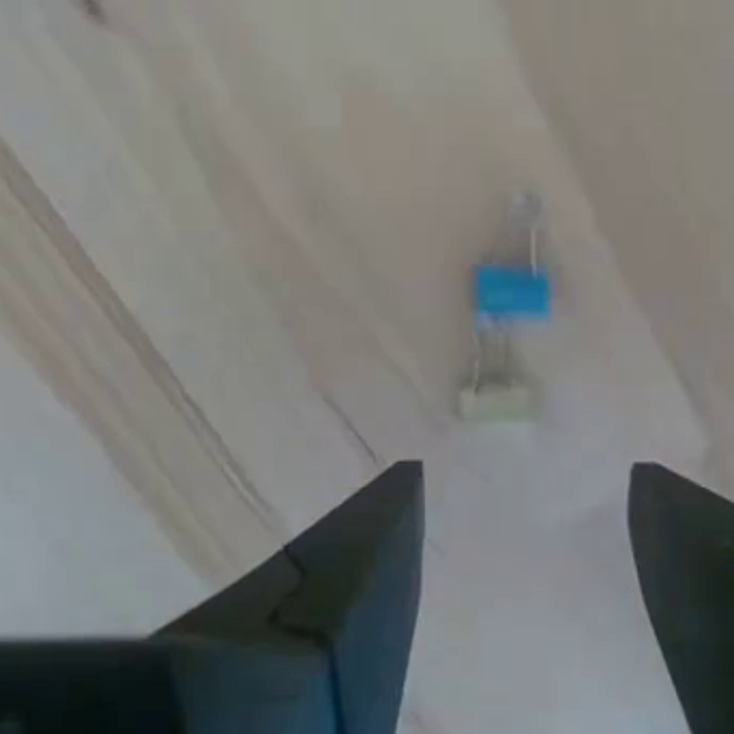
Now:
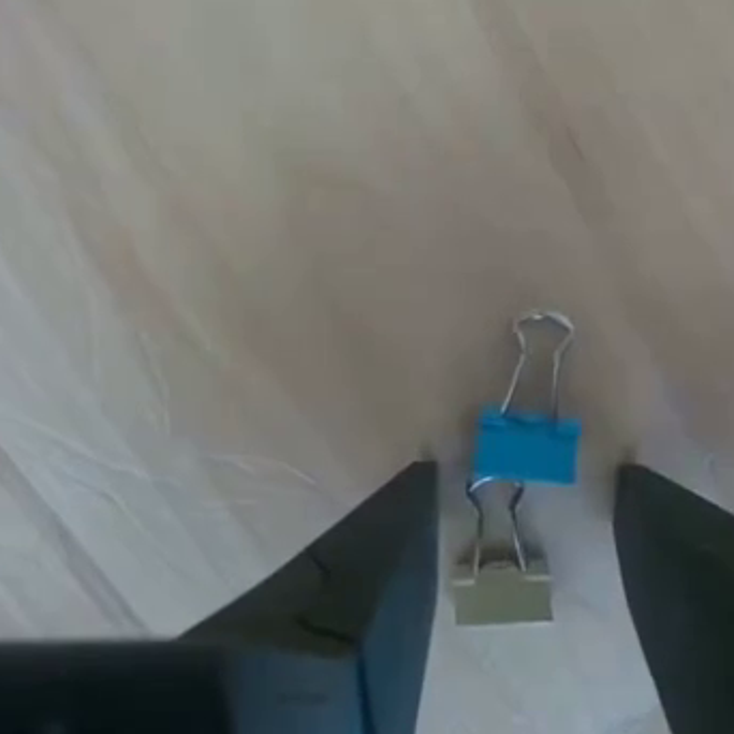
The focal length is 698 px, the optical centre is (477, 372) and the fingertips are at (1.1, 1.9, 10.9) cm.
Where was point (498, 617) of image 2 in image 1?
[490, 417]
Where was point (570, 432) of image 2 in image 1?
[544, 282]
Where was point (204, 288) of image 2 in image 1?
[277, 170]
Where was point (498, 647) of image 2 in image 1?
[495, 441]
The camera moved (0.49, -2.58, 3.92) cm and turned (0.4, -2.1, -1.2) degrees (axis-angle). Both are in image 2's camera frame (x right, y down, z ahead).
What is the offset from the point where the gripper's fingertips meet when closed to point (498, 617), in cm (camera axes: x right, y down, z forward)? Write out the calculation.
Same point in image 1: (490, 417)
Lens distortion: small
With the camera's turn undone = (490, 417) rotated by (-0.4, 2.1, 1.2) degrees = (515, 422)
Disparity in y = 422 − 617 = -195 px
Pixels from centre = 422 − 372 = 50 px
Depth = (focal length × move down − pixels from centre × move ahead) ÷ disparity = (698 × (-2.58) − 50 × 3.92) ÷ (-195) = (-1800.84 − 196) ÷ (-195) = -1996.84 ÷ (-195) = 10.2 cm
Right of the camera = (x − centre x) × depth ÷ focal length = (498 − 477) × 10.2 ÷ 698 = 0.3 cm
Down from the camera = (y − centre y) × depth ÷ focal length = (617 − 372) × 10.2 ÷ 698 = 3.6 cm
Offset = (right, down, depth) − fingertips = (0.3, 3.6, 10.2) − (1.1, 1.9, 10.9) = (-0.8, 1.7, -0.7) cm
Between the fingers? maybe
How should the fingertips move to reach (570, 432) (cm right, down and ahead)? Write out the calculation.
Same point in image 1: (544, 282)
Lens distortion: small
With the camera's turn undone = (544, 282) rotated by (-0.4, 2.1, 1.2) degrees = (572, 288)
Disparity in y = 288 − 432 = -144 px
Pixels from centre = 288 − 372 = -84 px
Depth = (focal length × move down − pixels from centre × move ahead) ÷ disparity = (698 × (-2.58) − (-84) × 3.92) ÷ (-144) = (-1800.84 − (-329.28)) ÷ (-144) = -1471.56 ÷ (-144) = 10.2 cm
Right of the camera = (x − centre x) × depth ÷ focal length = (570 − 477) × 10.2 ÷ 698 = 1.4 cm
Down from the camera = (y − centre y) × depth ÷ focal length = (432 − 372) × 10.2 ÷ 698 = 0.9 cm
Offset = (right, down, depth) − fingertips = (1.4, 0.9, 10.2) − (1.1, 1.9, 10.9) = (0.3, -1.0, -0.7) cm
Between the fingers? maybe
